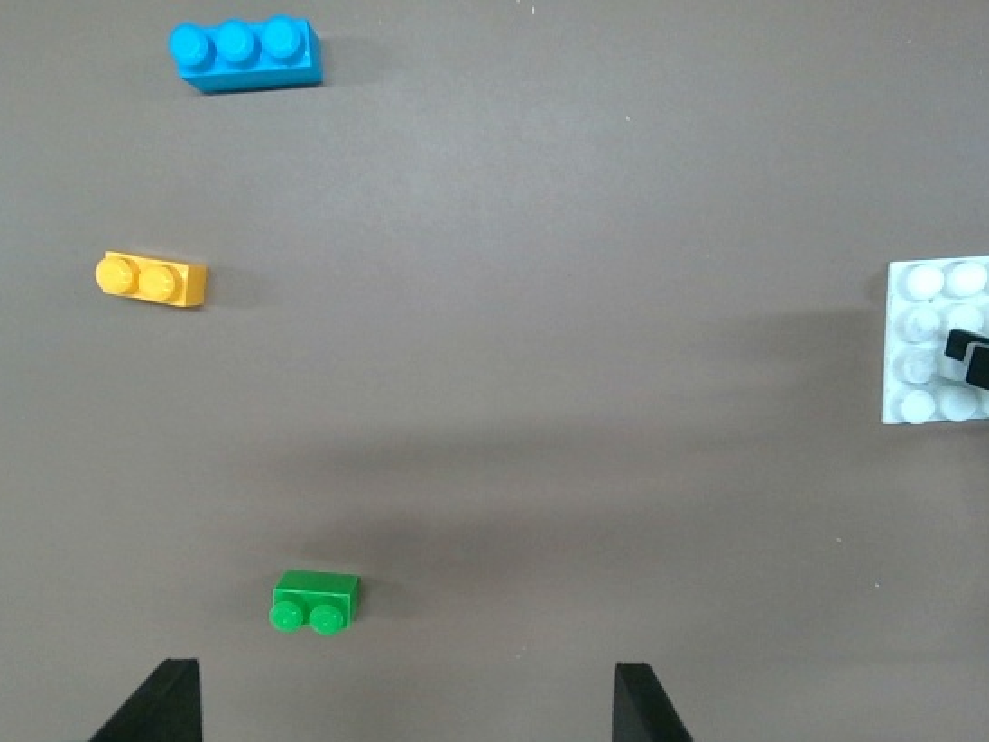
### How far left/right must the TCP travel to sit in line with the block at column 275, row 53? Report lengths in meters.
From here, 0.112 m to the left.

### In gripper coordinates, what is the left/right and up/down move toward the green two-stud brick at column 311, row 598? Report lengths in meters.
Go 0.105 m to the left and 0.120 m down.

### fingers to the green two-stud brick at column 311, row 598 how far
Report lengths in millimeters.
About 414 mm straight-line.

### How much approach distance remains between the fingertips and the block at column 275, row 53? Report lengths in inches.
About 13.0 in, forward only.

